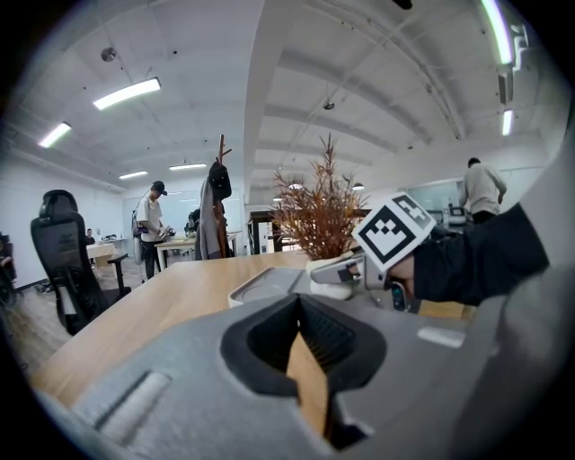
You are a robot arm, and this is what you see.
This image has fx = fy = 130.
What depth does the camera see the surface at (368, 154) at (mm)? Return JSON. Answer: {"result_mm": 4959}
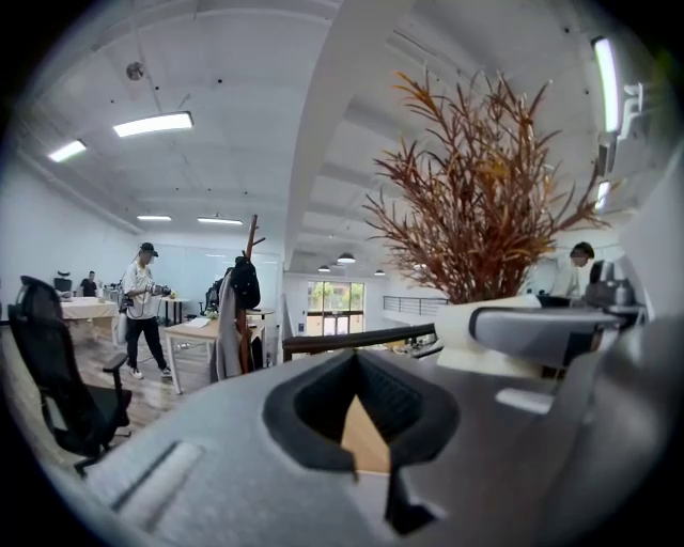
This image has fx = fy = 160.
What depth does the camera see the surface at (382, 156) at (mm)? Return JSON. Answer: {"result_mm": 2596}
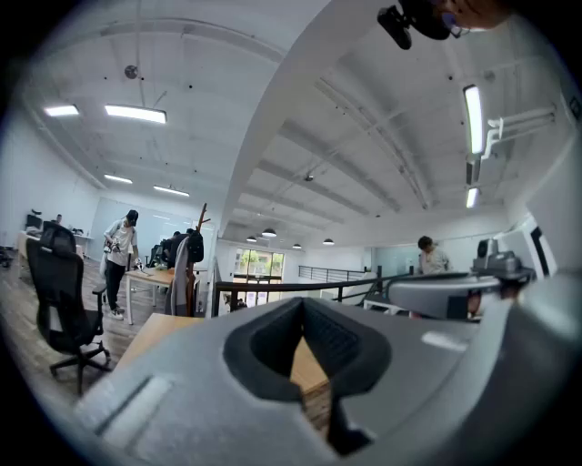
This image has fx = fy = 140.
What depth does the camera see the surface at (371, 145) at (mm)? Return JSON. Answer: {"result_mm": 2403}
